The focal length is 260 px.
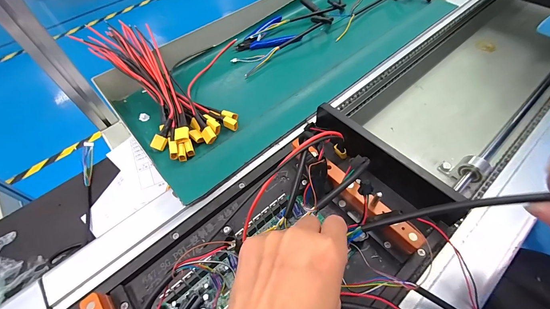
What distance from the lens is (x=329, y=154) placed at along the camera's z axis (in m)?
0.337

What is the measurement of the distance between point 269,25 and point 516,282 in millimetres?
568

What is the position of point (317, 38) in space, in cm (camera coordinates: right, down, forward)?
(7.5, -20.5, 45.9)

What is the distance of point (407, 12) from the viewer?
1.572 ft

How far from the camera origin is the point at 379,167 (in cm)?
31.5

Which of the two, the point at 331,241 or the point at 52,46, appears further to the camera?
the point at 52,46

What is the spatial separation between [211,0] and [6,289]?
254.3cm

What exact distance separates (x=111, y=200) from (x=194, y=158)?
19.7 centimetres

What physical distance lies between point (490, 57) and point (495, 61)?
18 millimetres

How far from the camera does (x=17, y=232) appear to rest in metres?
0.407

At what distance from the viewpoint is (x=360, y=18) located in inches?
18.58

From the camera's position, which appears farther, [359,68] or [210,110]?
[359,68]

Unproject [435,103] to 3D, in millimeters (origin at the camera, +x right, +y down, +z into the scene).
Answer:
(308, -98, 501)

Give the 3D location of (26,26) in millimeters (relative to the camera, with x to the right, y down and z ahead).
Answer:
(-356, -183, 377)

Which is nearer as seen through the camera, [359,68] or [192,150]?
[192,150]

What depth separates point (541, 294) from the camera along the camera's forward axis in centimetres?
37.1

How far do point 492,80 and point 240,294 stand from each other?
60.5cm

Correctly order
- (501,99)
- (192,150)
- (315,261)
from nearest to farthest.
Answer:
(315,261)
(192,150)
(501,99)

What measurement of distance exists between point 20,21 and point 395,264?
57.1cm

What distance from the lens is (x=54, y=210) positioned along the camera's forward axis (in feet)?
1.394

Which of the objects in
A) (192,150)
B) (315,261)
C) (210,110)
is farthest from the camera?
(210,110)

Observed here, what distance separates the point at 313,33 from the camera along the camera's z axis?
1.512ft

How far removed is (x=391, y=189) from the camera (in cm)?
30.3
